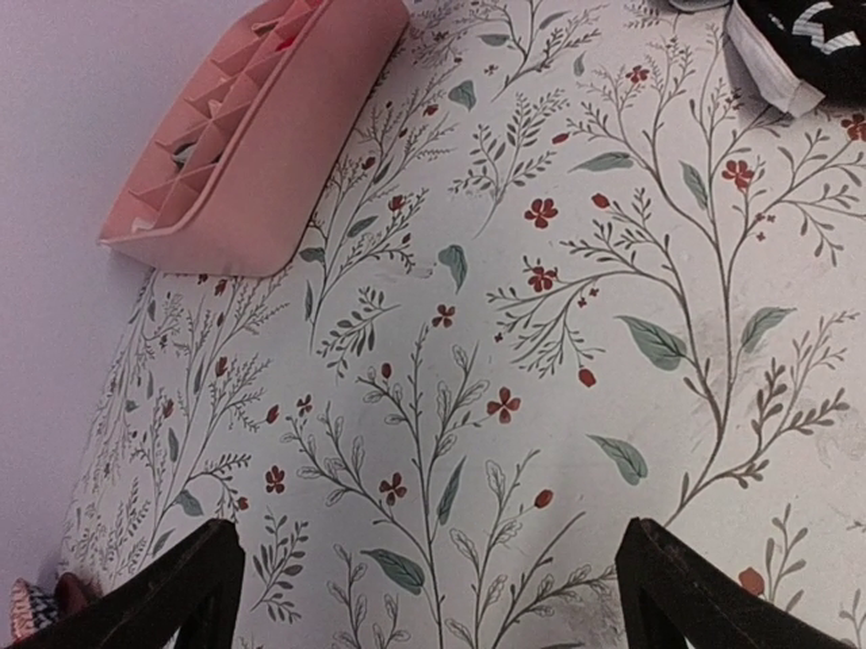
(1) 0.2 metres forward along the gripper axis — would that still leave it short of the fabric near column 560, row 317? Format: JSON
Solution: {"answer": false}
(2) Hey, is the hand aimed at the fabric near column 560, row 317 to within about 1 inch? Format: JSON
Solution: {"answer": false}
